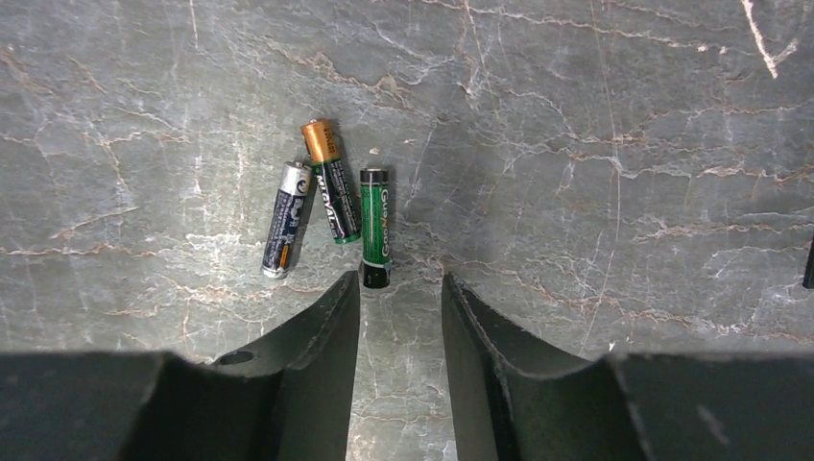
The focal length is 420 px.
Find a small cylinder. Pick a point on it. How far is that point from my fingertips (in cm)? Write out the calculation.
Where the fingertips would meet: at (400, 278), depth ≈ 15.0 cm
Small cylinder: at (377, 263), depth ≈ 14.6 cm
Ahead = object depth − fingertip depth = 14.6 − 15.0 = -0.4 cm
Right of the fingertips ≈ -0.8 cm
Down from the fingertips ≈ -0.6 cm
Total distance = √(ahead² + right² + down²) = √((-0.4)² + (-0.8)² + (-0.6)²) = 1.1 cm
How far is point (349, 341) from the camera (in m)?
0.11
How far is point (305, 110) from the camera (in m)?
0.14
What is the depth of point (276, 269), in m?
0.15
